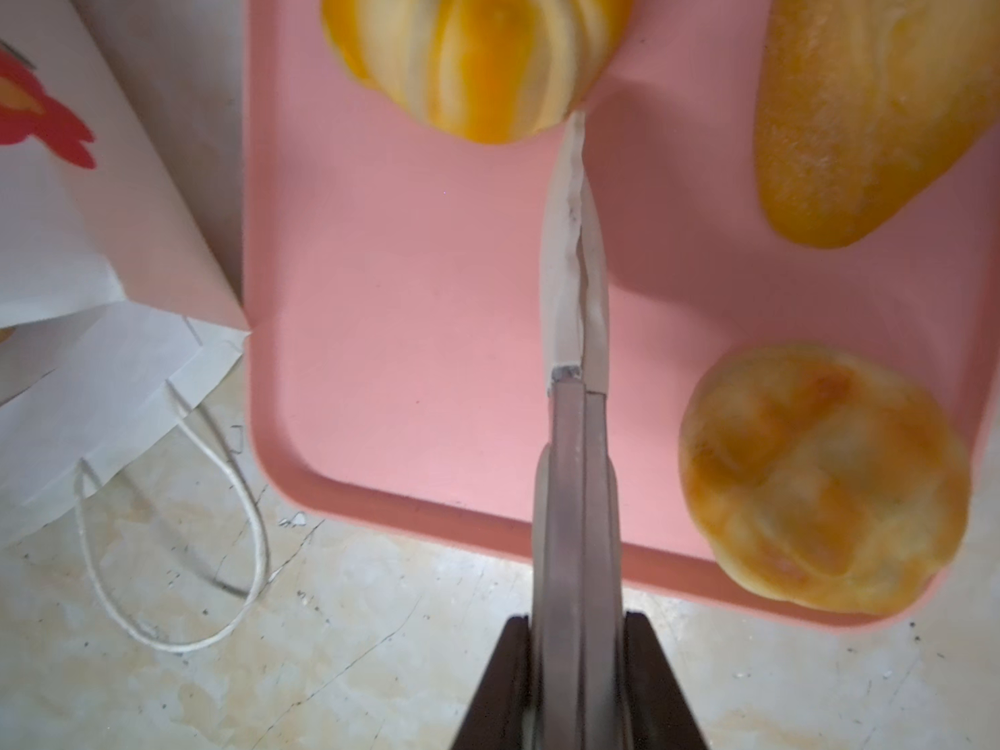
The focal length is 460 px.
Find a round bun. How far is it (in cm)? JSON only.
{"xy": [822, 477], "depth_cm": 11.9}
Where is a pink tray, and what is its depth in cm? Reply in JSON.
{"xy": [402, 307], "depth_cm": 18.3}
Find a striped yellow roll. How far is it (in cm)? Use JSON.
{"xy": [473, 57], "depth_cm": 12.5}
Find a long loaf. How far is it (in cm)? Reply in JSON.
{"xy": [878, 97], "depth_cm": 11.0}
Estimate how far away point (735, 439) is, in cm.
12.9
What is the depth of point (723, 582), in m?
0.169
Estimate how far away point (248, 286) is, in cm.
18.6
